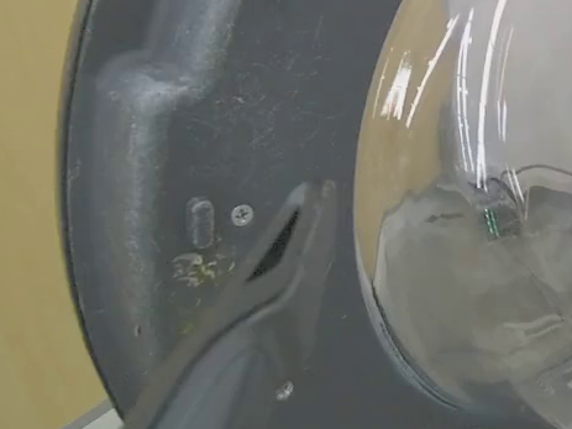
Question: How far back from the lens is the surface at (109, 193)? A rough figure will do.
Answer: That's 215 mm.

Question: How far back from the lens is the surface at (57, 21)? A rough figure will do.
Answer: That's 738 mm.

Question: How far back from the lens is the surface at (225, 105)? A rough figure will do.
Answer: That's 213 mm.

Question: How far back from the lens is the surface at (5, 113)? A rough figure will do.
Answer: That's 729 mm.

Question: How far back from the lens is the surface at (424, 403)? A rough figure will do.
Answer: That's 294 mm.

Question: How far back from the lens is the surface at (9, 296)? A rough figure will do.
Answer: That's 777 mm.

Question: Could you estimate how far the surface at (192, 260) is from the camera? A rough figure will do.
Answer: 224 mm, roughly.

